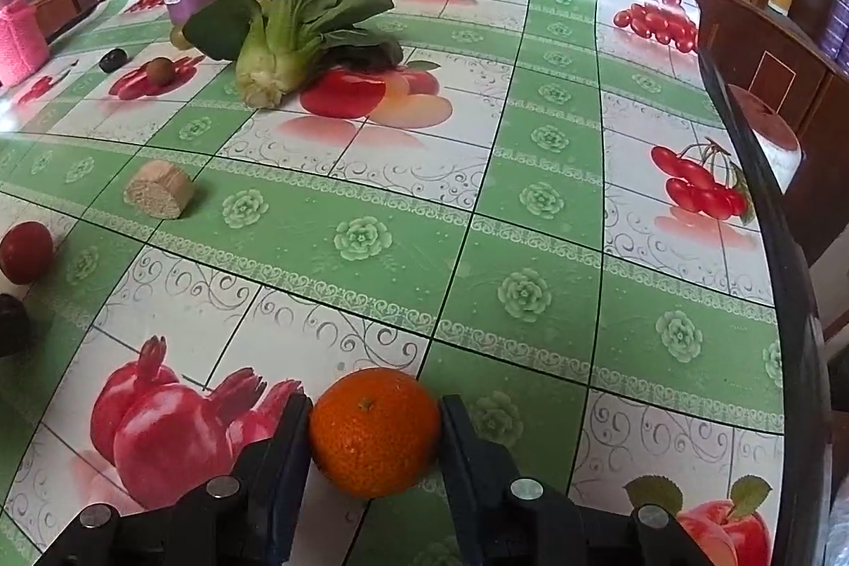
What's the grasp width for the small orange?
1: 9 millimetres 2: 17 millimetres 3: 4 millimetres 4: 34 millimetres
4
